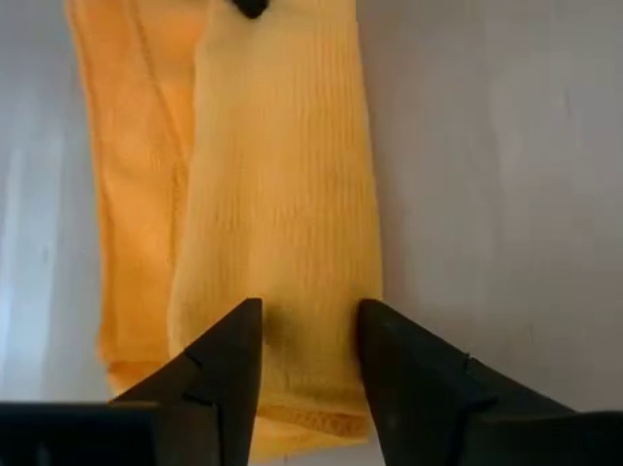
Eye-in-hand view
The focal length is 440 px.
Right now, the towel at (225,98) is 3.0 in from the gripper tips.
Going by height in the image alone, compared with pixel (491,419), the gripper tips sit higher.
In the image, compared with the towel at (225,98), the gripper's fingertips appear lower.
